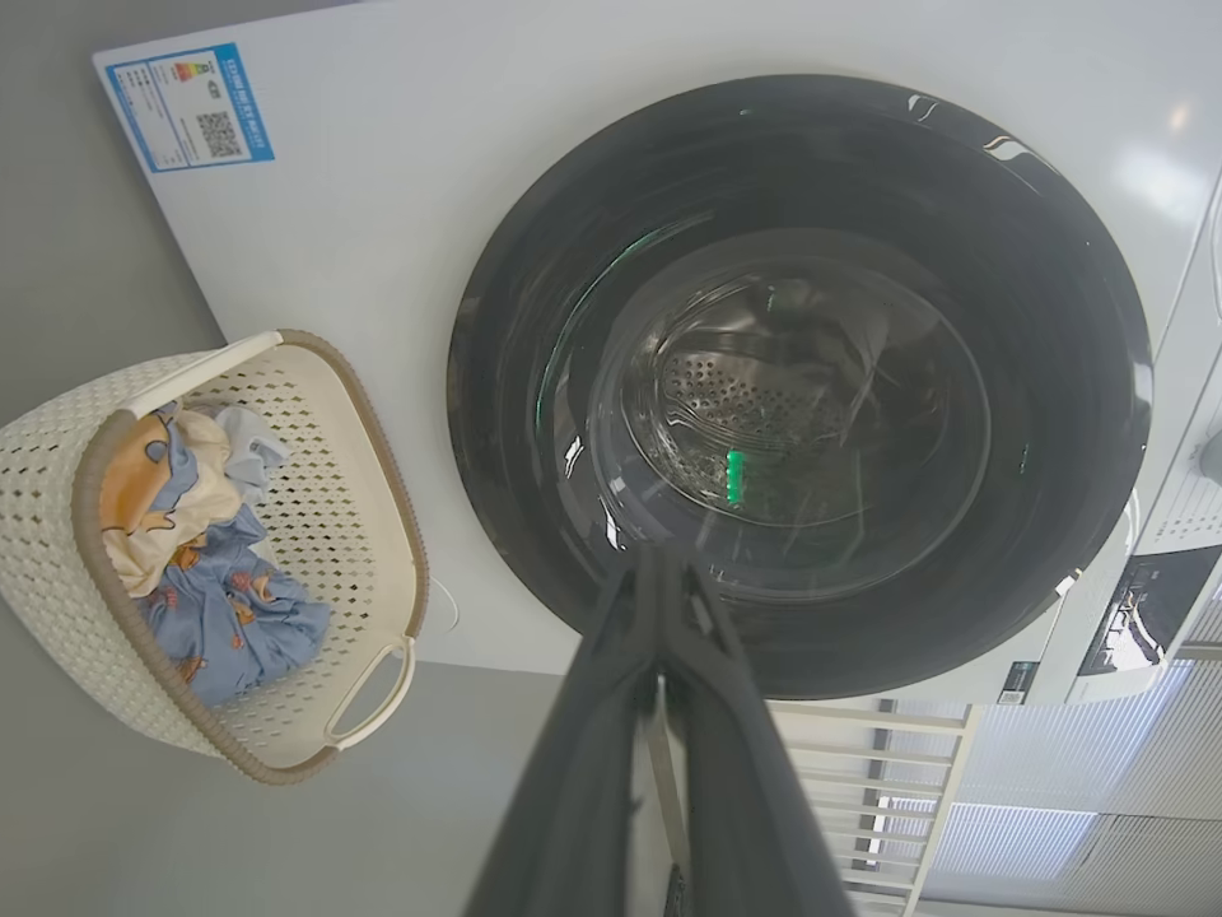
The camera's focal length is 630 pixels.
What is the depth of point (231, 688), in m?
0.449
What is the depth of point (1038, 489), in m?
0.430
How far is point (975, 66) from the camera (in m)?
0.320
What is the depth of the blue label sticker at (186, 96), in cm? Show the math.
True size ≈ 6.7 cm
Edge pixels: (178, 53), (200, 167)
Apparent size = sqrt((200 - 178)^2 + (167 - 53)^2) = 116 px
Depth = focal length * true size / apparent size = 630 * 6.7 / 116 = 36.4 cm
